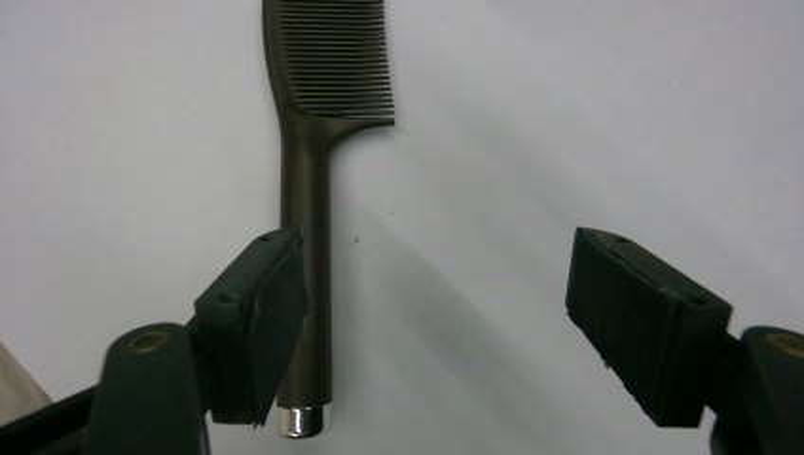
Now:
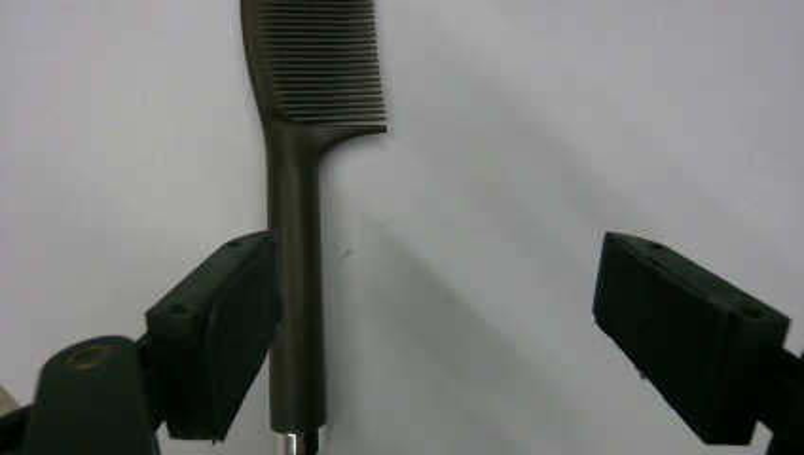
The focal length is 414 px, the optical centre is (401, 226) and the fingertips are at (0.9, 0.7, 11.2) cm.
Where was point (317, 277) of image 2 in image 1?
[326, 260]
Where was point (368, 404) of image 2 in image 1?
[373, 388]
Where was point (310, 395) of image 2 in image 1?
[316, 373]
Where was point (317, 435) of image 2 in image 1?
[322, 413]
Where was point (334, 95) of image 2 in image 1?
[346, 89]
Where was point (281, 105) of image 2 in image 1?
[296, 99]
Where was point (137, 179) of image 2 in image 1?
[160, 169]
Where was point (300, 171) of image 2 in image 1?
[312, 159]
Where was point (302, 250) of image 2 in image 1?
[312, 233]
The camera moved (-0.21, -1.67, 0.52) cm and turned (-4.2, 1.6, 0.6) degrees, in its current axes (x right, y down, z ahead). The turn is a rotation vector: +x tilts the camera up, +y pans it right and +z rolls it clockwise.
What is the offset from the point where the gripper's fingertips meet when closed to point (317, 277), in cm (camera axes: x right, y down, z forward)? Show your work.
In image 1: (326, 260)
Lens distortion: small
Without the rotation = (326, 260) rotated by (4.2, -1.6, -0.6) degrees = (314, 231)
Disparity in y = 231 - 277 = -46 px
Pixels from centre = 231 - 226 = 5 px
Depth = (focal length * move down - pixels from centre * move ahead) / disparity = (414 * (-1.67) - 5 * 0.52) / (-46) = (-691.38 - 2.6) / (-46) = -693.98 / (-46) = 15.1 cm
Right of the camera = (x - centre x) * depth / focal length = (317 - 401) * 15.1 / 414 = -3.1 cm
Down from the camera = (y - centre y) * depth / focal length = (277 - 226) * 15.1 / 414 = 1.9 cm
Offset = (right, down, depth) - fingertips = (-3.1, 1.9, 15.1) - (0.9, 0.7, 11.2) = (-4.0, 1.2, 3.9) cm
If I closed now, would that point be between the fingertips? no
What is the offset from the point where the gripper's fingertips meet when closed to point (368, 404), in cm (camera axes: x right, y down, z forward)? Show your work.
In image 1: (373, 388)
Lens distortion: small
Without the rotation = (373, 388) rotated by (4.2, -1.6, -0.6) degrees = (364, 355)
Disparity in y = 355 - 404 = -49 px
Pixels from centre = 355 - 226 = 129 px
Depth = (focal length * move down - pixels from centre * move ahead) / disparity = (414 * (-1.67) - 129 * 0.52) / (-49) = (-691.38 - 67.08) / (-49) = -758.46 / (-49) = 15.5 cm
Right of the camera = (x - centre x) * depth / focal length = (368 - 401) * 15.5 / 414 = -1.2 cm
Down from the camera = (y - centre y) * depth / focal length = (404 - 226) * 15.5 / 414 = 6.7 cm
Offset = (right, down, depth) - fingertips = (-1.2, 6.7, 15.5) - (0.9, 0.7, 11.2) = (-2.1, 6.0, 4.3) cm
If I closed now, would that point be between the fingertips? no
